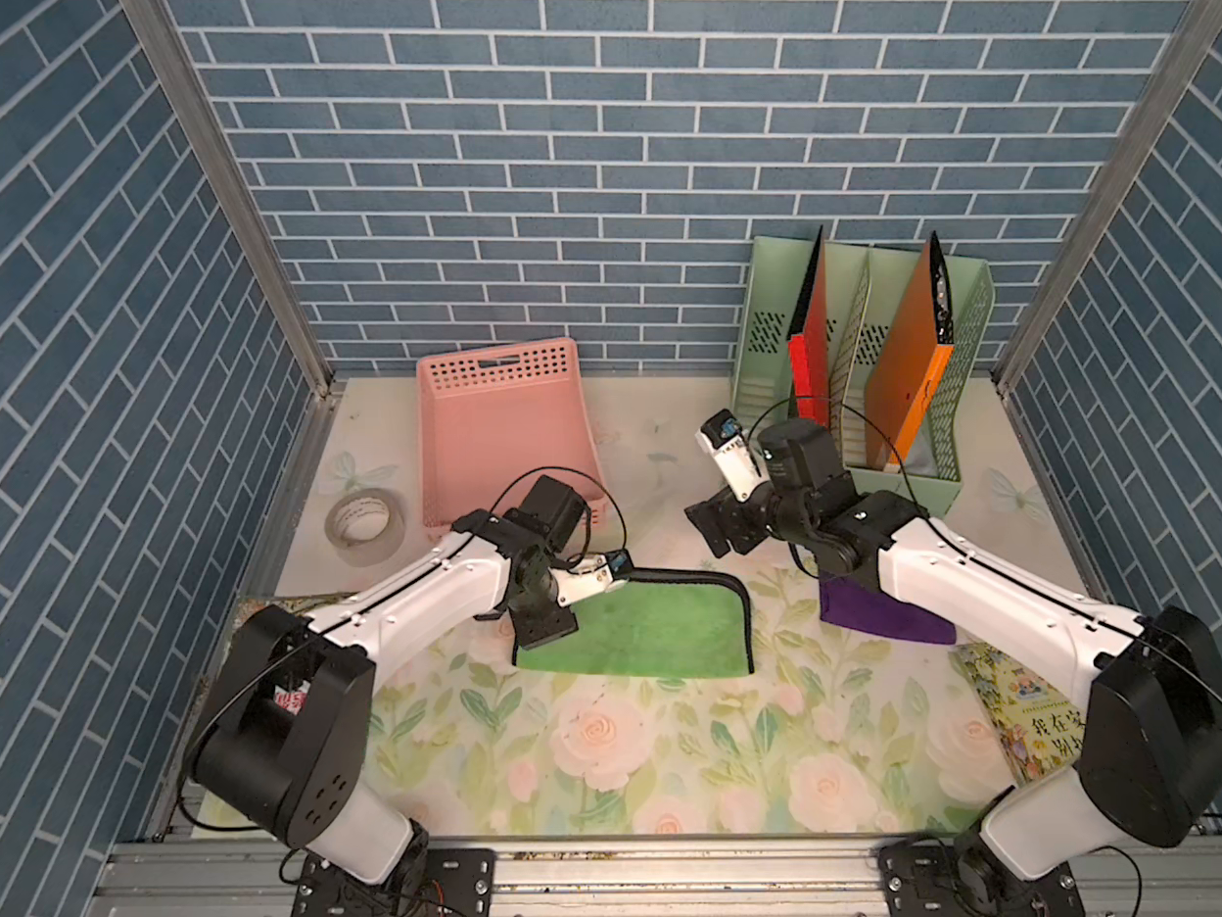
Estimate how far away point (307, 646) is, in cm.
47.3
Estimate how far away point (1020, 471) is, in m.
1.117
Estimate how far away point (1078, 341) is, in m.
1.084
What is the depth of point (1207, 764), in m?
0.456
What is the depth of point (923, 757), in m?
0.841
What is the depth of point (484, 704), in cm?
87.6
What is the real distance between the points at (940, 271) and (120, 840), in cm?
116.1
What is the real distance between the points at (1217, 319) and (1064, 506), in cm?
38.2
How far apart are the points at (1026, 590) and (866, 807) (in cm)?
42.5
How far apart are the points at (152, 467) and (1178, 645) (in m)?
0.987
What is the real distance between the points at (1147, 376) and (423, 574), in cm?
93.6
